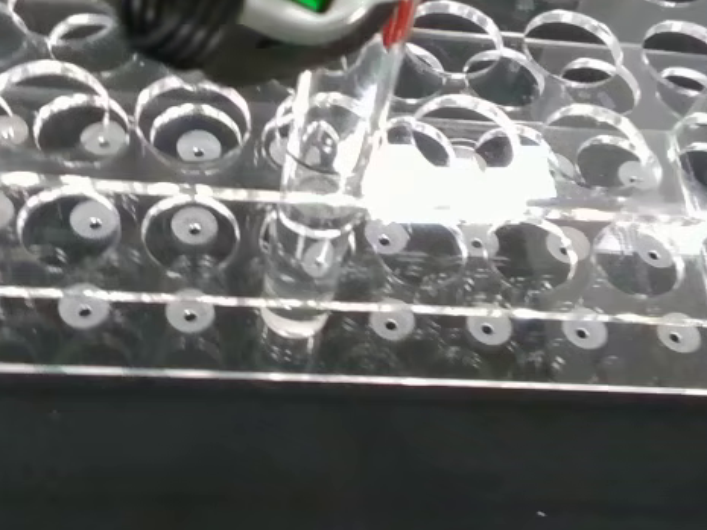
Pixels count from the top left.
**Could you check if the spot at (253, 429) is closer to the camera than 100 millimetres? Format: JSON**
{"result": false}

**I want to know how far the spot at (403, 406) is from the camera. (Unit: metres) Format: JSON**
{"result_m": 0.215}

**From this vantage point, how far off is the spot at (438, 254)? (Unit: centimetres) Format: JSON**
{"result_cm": 20.4}

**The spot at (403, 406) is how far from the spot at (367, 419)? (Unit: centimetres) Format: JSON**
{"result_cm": 1.0}

